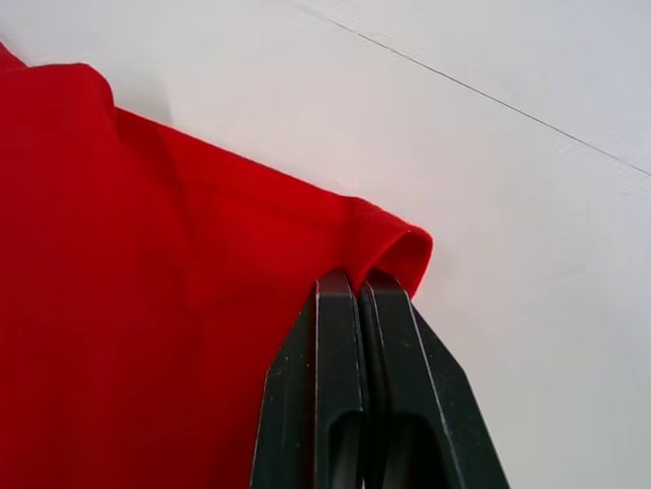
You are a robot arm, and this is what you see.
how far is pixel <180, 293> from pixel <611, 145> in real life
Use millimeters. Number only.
161
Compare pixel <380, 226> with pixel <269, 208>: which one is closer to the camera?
pixel <380, 226>
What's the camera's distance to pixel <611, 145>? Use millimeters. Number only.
149
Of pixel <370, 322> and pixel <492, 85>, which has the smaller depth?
pixel <370, 322>
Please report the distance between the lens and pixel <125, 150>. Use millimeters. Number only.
123
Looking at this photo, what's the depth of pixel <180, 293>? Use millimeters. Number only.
101
